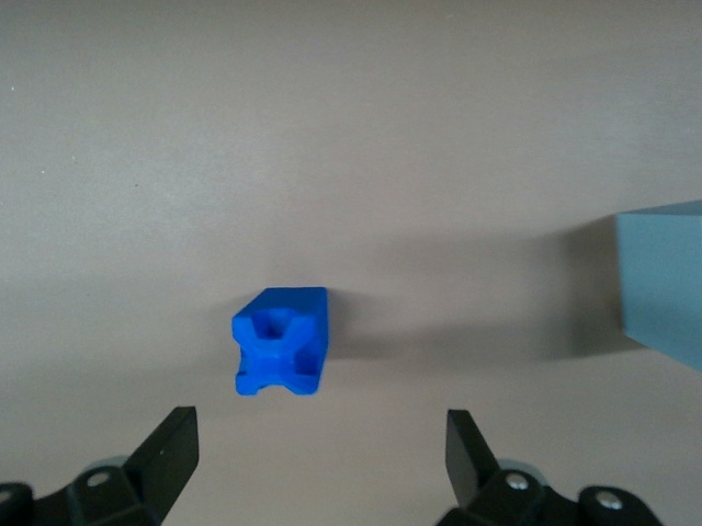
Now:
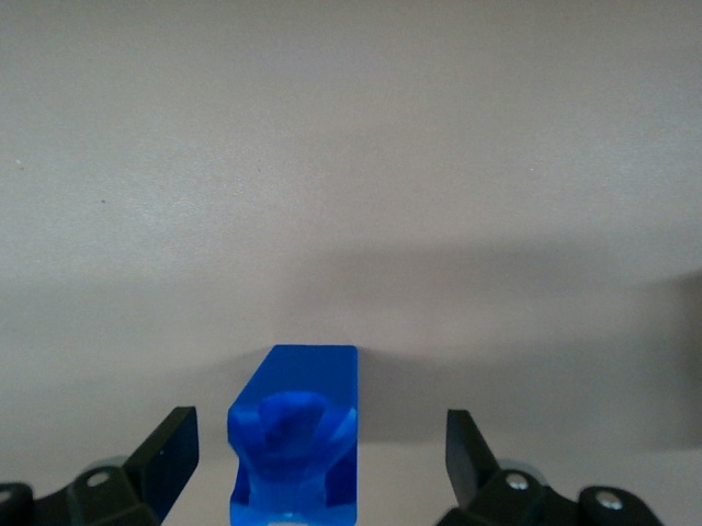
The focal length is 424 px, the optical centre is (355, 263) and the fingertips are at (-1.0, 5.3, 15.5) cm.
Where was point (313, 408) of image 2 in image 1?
[287, 316]
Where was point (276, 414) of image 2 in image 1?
[263, 321]
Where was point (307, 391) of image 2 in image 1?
[286, 308]
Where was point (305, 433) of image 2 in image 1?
[284, 332]
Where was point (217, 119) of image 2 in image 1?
[218, 121]
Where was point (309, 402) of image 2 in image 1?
[288, 314]
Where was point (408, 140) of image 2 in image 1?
[359, 134]
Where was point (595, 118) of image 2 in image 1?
[496, 114]
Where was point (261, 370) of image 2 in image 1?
[254, 300]
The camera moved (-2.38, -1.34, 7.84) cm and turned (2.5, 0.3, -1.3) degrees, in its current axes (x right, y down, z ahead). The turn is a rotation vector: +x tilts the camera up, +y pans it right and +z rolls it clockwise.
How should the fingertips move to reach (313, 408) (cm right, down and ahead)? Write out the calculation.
In image 1: (287, 316)
Lens distortion: small
With the camera's turn undone = (287, 316) rotated by (-2.5, -0.3, 1.3) degrees = (283, 333)
Parallax in y = 333 - 408 = -75 px
Pixels from centre = 333 - 263 = 70 px
Depth = (focal length · move down - pixels from centre · move ahead) / parallax = (424 · (-1.34) - 70 · 7.84) / (-75) = (-568.16 - 548.8) / (-75) = -1116.96 / (-75) = 14.9 cm
Right of the camera = (x - centre x) · depth / focal length = (313 - 355) · 14.9 / 424 = -1.5 cm
Down from the camera = (y - centre y) · depth / focal length = (408 - 263) · 14.9 / 424 = 5.1 cm
Offset = (right, down, depth) - fingertips = (-1.5, 5.1, 14.9) - (-1.0, 5.3, 15.5) = (-0.5, -0.2, -0.6) cm
Between the fingers? yes
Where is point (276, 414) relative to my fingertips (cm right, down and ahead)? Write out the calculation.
In image 1: (263, 321)
Lens distortion: small
With the camera's turn undone = (263, 321) rotated by (-2.5, -0.3, 1.3) degrees = (259, 338)
Parallax in y = 338 - 414 = -76 px
Pixels from centre = 338 - 263 = 75 px
Depth = (focal length · move down - pixels from centre · move ahead) / parallax = (424 · (-1.34) - 75 · 7.84) / (-76) = (-568.16 - 588) / (-76) = -1156.16 / (-76) = 15.2 cm
Right of the camera = (x - centre x) · depth / focal length = (276 - 355) · 15.2 / 424 = -2.8 cm
Down from the camera = (y - centre y) · depth / focal length = (414 - 263) · 15.2 / 424 = 5.4 cm
Offset = (right, down, depth) - fingertips = (-2.8, 5.4, 15.2) - (-1.0, 5.3, 15.5) = (-1.8, 0.1, -0.3) cm
Between the fingers? yes
